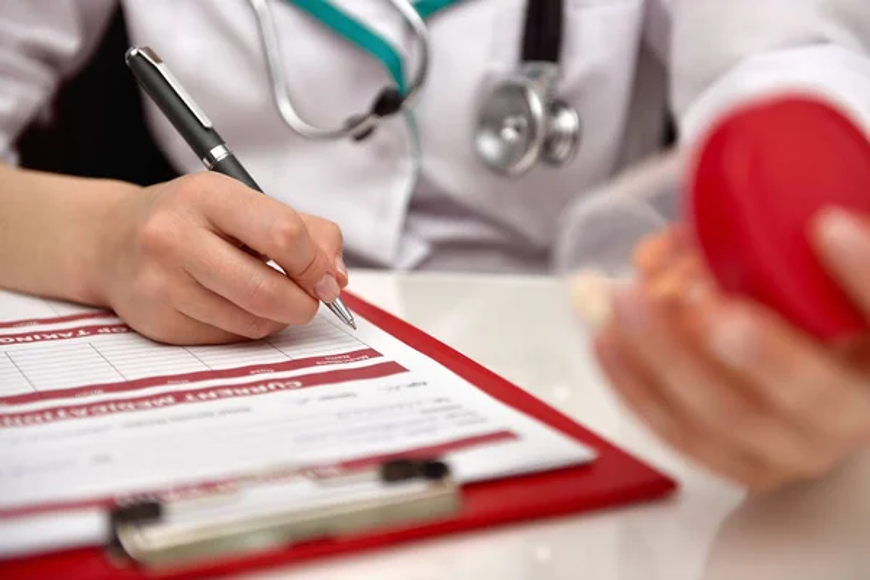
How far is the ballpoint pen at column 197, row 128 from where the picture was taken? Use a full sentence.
From the lens, the ballpoint pen at column 197, row 128 is about 62.9 centimeters away.
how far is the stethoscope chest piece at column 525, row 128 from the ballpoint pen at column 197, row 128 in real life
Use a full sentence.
Going straight from the ballpoint pen at column 197, row 128 to the stethoscope chest piece at column 525, row 128 covers 17.0 centimeters.
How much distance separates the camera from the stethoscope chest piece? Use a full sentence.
The distance between the lens and the stethoscope chest piece is 73.2 centimeters.
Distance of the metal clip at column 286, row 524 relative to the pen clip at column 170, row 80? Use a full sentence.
The distance separating the pen clip at column 170, row 80 and the metal clip at column 286, row 524 is roughly 24.5 centimeters.
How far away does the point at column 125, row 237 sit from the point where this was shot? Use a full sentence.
Measured from the camera, the point at column 125, row 237 is 60.0 centimeters away.
